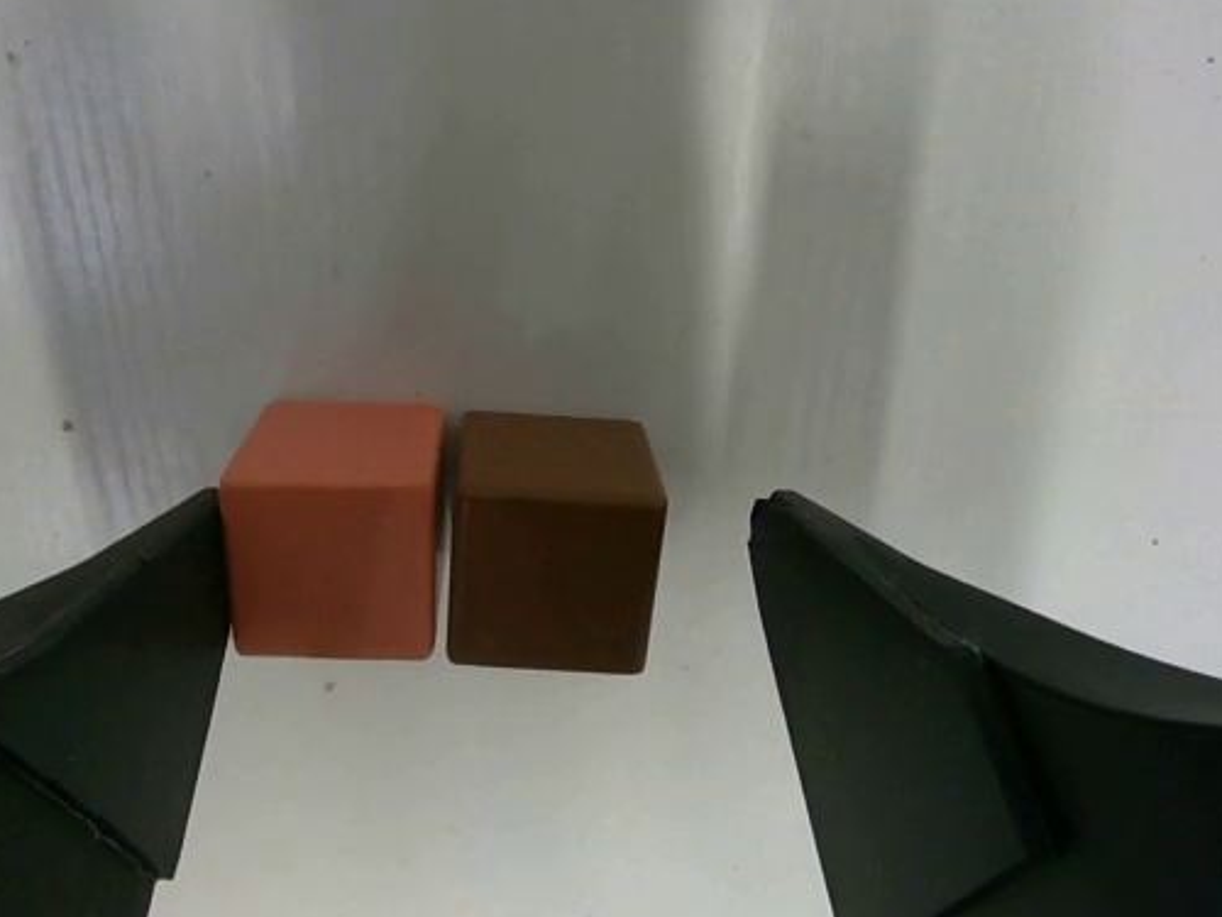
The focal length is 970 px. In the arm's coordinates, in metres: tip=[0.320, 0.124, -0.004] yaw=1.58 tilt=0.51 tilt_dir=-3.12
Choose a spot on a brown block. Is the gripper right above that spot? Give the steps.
Brown block: pixel (560, 502)
Spot straight below the gripper: (493, 520)
Offset right in the image: about 0.009 m
Offset up in the image: about 0.011 m
Image right, in the arm's axes = (cos(yaw), sin(yaw)) = (cos(1.58), sin(1.58)) = (-0.009, 1.000)
Image up, in the arm's axes = (-sin(yaw), cos(yaw)) = (-1.000, -0.009)
Move = offset right * image right + offset up * image up = 0.009 * (-0.009, 1.000) + 0.011 * (-1.000, -0.009) = (-0.011, 0.009) m
Goal = tip + move = (0.320, 0.124) + (-0.011, 0.009) = (0.309, 0.133) m
Distance to move = sqrt((-0.011)^2 + 0.009^2) = 0.014 m
Lined up (within 0.02 m)? 0.014 < 0.02, so yes
